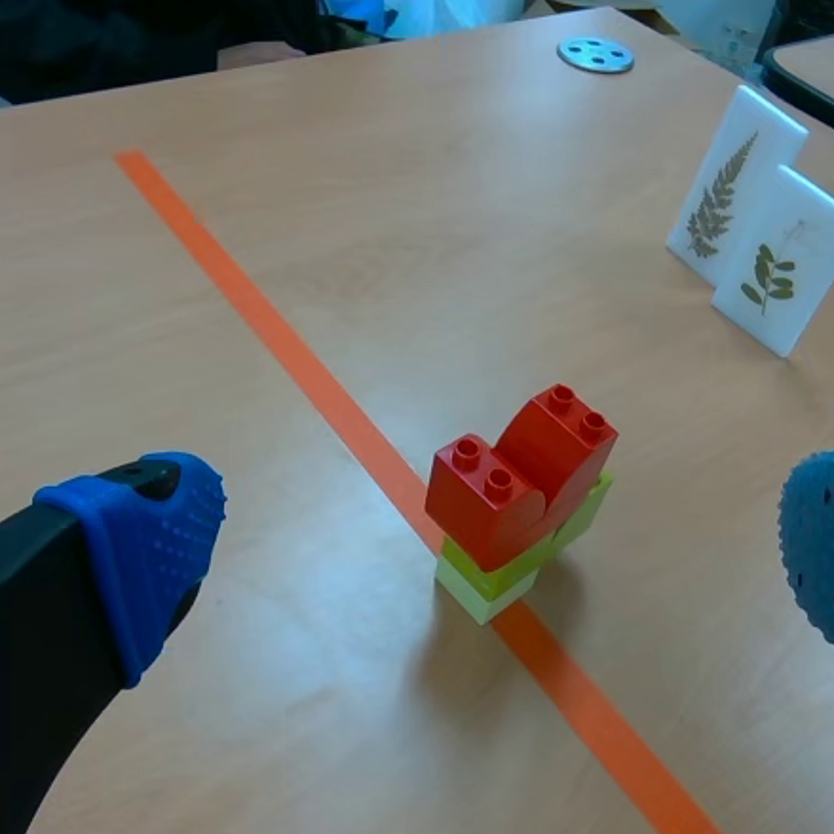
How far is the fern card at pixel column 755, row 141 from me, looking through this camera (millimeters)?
The fern card at pixel column 755, row 141 sits about 420 mm away.
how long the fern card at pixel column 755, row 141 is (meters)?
Around 0.106 m, longest side.
